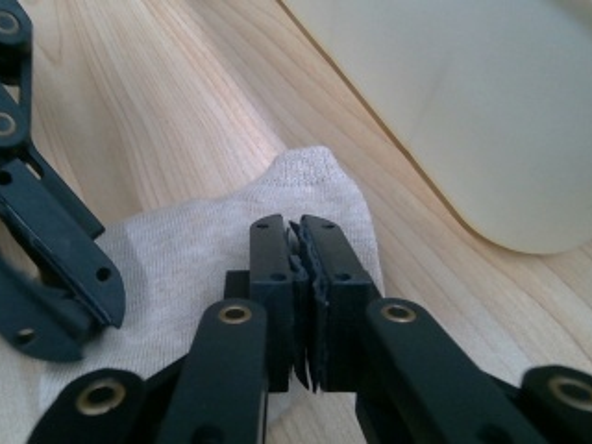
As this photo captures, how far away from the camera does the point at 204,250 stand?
3.63 inches

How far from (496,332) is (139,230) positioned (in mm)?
108

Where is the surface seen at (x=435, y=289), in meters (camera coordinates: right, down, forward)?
(0.044, 0.021, 0.131)

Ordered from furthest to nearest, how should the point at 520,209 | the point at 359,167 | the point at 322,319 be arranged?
the point at 359,167, the point at 520,209, the point at 322,319

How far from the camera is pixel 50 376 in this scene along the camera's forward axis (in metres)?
0.10

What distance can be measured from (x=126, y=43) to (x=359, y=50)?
105 mm

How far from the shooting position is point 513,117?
0.11m

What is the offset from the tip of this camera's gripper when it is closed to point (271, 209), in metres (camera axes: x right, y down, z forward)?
(-0.004, -0.009, -0.014)

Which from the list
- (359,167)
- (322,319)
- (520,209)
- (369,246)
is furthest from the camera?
(359,167)

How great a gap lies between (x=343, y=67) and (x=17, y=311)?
14.6cm

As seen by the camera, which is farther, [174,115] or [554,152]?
[174,115]

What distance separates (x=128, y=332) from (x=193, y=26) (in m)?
0.15

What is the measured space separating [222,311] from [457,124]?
0.10 m

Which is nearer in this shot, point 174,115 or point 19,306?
point 19,306

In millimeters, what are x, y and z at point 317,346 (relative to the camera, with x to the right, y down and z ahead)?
(4, 22, 72)

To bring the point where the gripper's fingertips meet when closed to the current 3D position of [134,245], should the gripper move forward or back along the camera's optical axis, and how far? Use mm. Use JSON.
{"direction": "back", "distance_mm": 19}

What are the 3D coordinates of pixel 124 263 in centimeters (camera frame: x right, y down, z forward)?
(-4.7, 1.2, 10.7)

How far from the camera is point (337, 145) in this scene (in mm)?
158

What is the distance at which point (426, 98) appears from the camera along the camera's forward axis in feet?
0.43

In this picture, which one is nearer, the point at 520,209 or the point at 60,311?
the point at 60,311

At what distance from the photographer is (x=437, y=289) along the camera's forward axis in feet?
0.43

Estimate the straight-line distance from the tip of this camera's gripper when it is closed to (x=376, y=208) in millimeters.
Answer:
45

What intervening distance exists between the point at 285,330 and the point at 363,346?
1.3 centimetres

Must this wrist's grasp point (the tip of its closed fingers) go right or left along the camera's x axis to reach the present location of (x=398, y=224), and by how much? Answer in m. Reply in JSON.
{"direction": "right", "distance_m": 0.037}

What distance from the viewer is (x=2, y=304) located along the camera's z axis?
0.237 feet

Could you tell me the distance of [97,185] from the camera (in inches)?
5.38

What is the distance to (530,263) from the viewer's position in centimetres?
14.0
